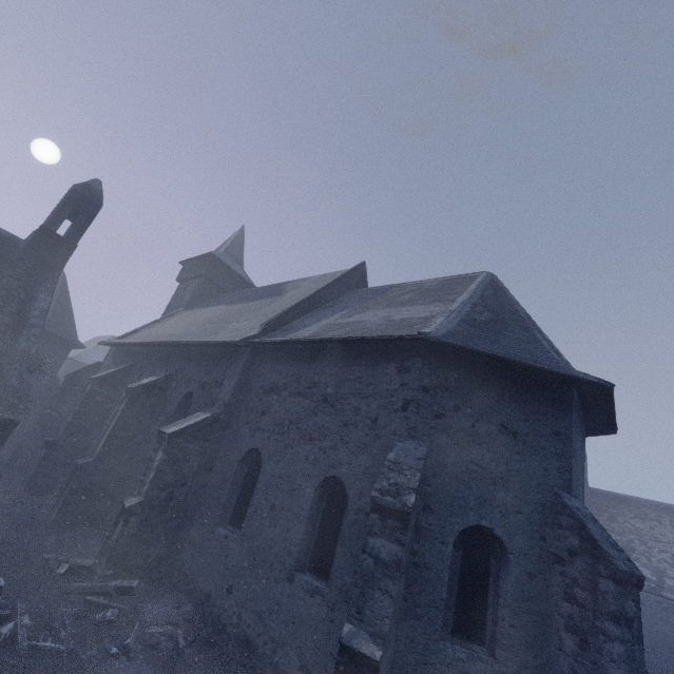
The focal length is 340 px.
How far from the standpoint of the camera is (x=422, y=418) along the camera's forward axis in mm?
6977

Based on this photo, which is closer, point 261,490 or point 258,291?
point 261,490

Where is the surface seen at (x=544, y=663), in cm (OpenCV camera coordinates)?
(345, 544, 559)

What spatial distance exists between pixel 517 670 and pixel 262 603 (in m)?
4.76

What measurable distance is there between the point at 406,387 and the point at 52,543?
10612mm

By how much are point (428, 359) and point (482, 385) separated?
1.26 m

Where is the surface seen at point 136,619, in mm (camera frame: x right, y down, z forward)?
(-4292, 6069, 7203)

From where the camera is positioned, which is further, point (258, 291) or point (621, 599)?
point (258, 291)

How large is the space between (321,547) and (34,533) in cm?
871

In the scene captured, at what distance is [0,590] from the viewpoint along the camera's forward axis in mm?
6403

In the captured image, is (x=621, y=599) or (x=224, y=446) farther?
(x=224, y=446)

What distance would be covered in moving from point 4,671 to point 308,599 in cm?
462

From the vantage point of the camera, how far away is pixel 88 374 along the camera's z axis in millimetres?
18613

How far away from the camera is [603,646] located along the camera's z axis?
5.06 meters

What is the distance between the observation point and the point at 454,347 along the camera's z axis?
7.01 m

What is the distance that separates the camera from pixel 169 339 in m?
14.9

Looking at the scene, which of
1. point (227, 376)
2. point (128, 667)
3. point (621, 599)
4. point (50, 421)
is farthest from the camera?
point (50, 421)

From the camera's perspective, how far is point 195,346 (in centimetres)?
1322

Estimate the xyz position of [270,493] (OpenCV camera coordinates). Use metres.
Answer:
(-1.62, 3.82, 8.21)

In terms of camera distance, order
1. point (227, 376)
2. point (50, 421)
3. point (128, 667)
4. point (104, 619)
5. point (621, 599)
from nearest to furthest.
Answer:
point (621, 599) < point (128, 667) < point (104, 619) < point (227, 376) < point (50, 421)

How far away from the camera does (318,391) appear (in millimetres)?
8815

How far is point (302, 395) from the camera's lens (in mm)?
9110

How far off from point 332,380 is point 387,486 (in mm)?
3443
